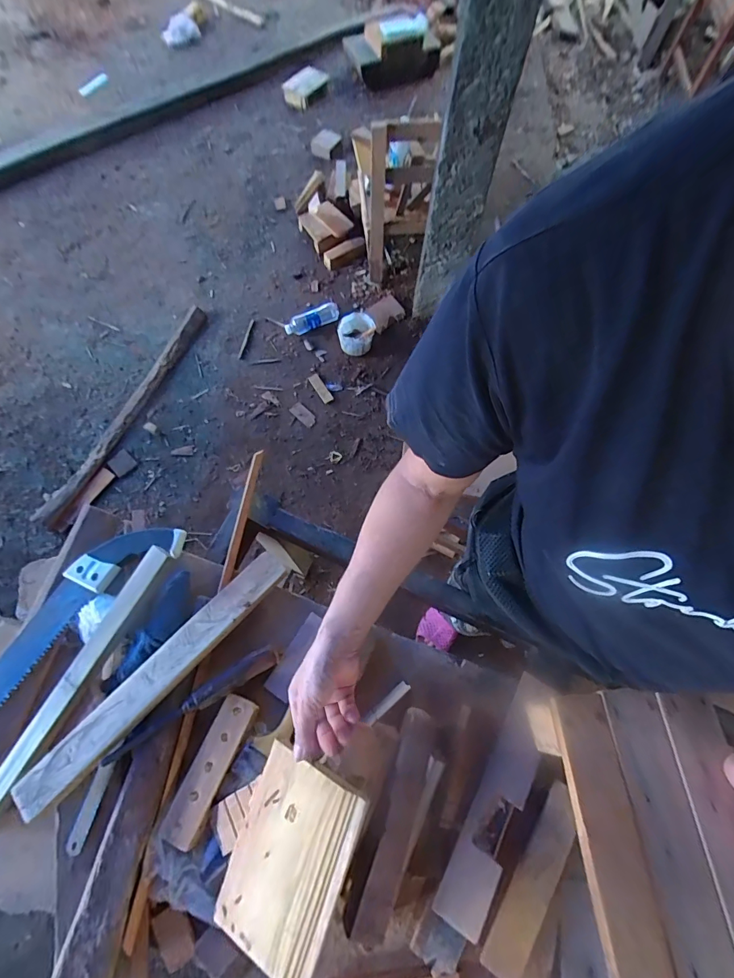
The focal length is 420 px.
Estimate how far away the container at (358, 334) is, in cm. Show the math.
Edge pixels: (356, 311), (356, 357)
Actual span ≈ 16.8 cm
Span in pixels = 357 - 311 = 46 px
Distance from the camera = focal length · actual span / span in pixels = 420 · 16.8 / 46 = 153.4 cm
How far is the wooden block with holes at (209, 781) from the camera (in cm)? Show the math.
Edge pixels: (243, 697), (172, 847)
Actual span ≈ 20.7 cm
Span in pixels = √((243 - 172)² + (847 - 697)²) = 166 px
Distance from the camera = focal length · actual span / span in pixels = 420 · 20.7 / 166 = 52.4 cm
